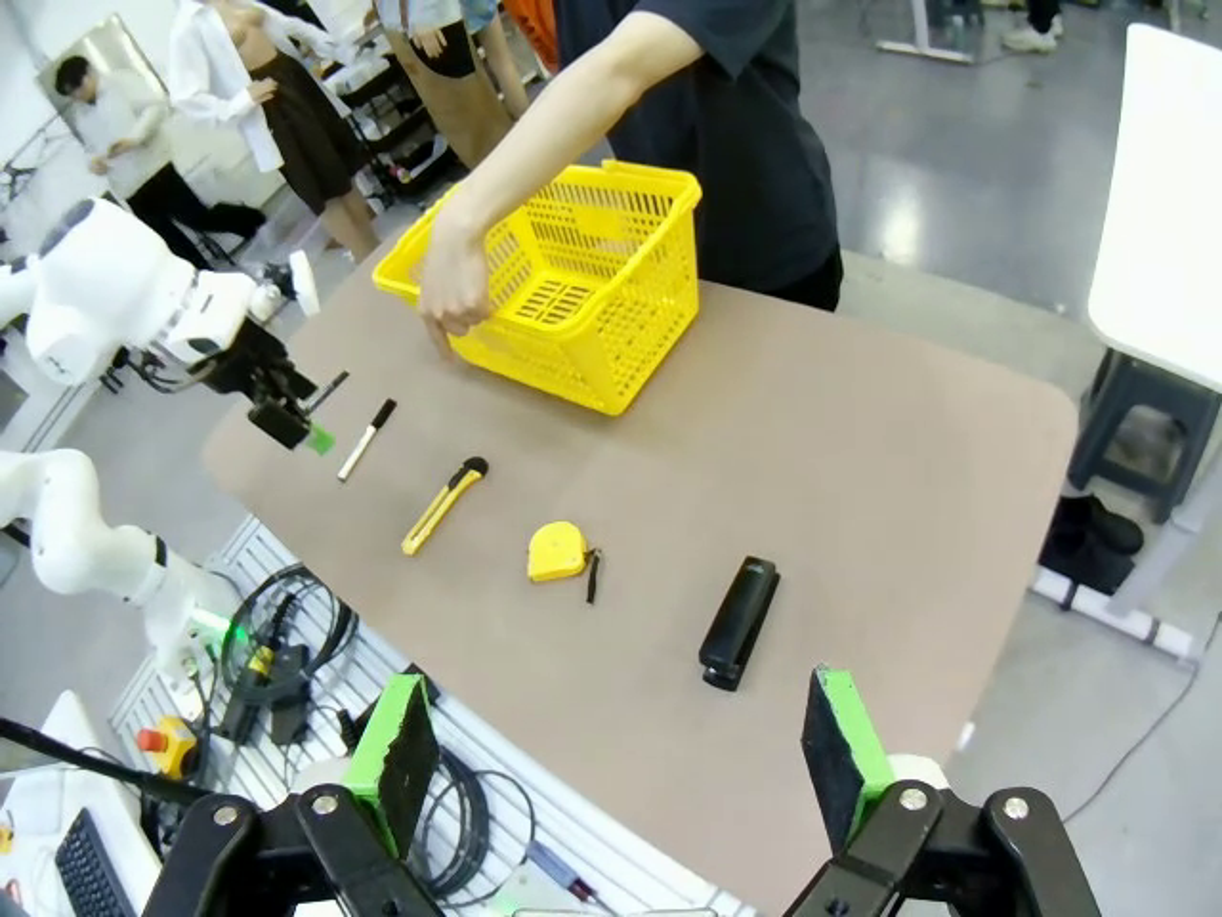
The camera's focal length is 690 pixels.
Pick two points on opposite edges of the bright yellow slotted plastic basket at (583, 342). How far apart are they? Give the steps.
Real size ≈ 28.7 cm
Edge pixels: (550, 393), (631, 165)
Apparent size = sqrt((631 - 550)^2 + (393 - 165)^2) = 242 px
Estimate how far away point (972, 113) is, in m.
2.369
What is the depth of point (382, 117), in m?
2.920
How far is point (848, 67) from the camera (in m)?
2.816
